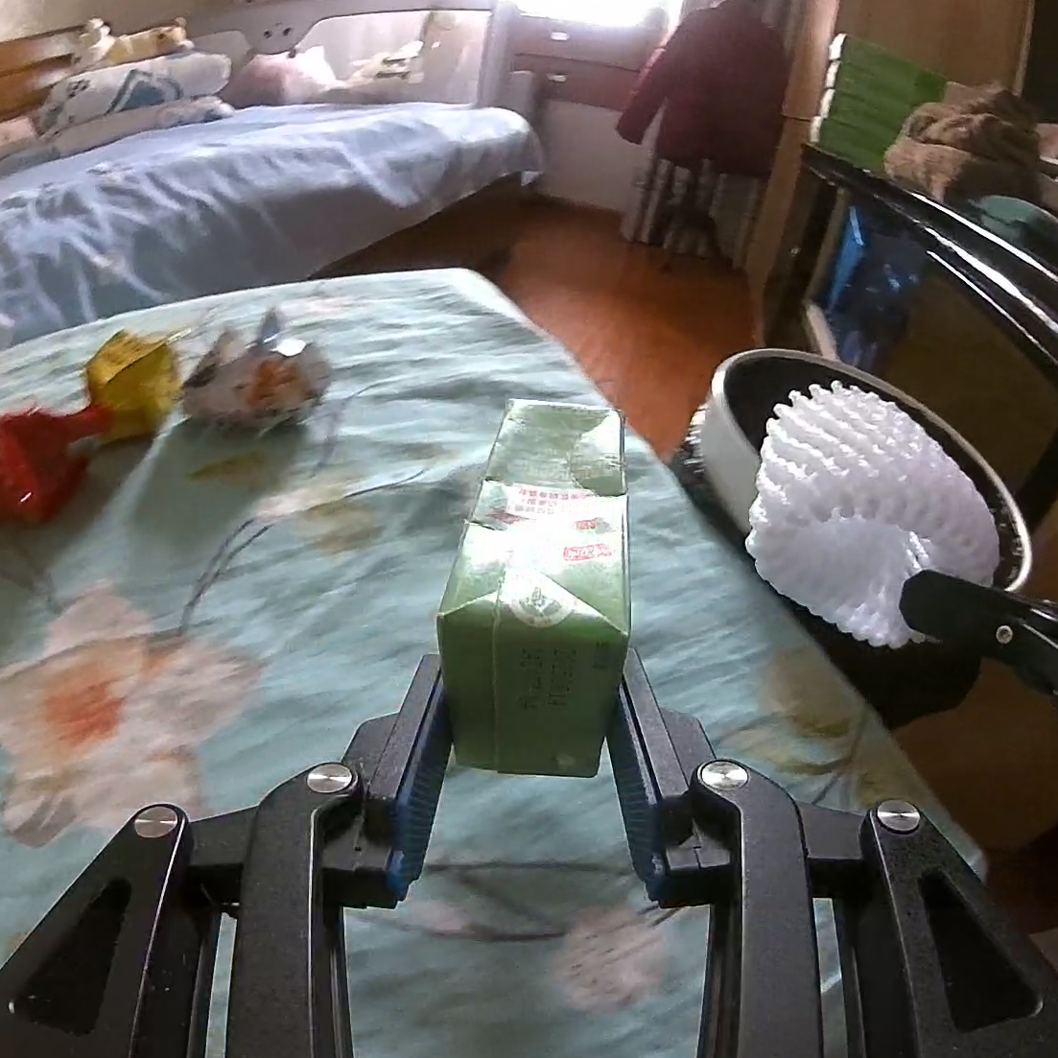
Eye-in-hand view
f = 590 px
[request] Can I get the width of the green milk carton? Give it in centimeters.
[reply] 3.1 cm
[request] Which is nearest the camera out of the pale green floral cloth and the green milk carton?
[reply] The green milk carton
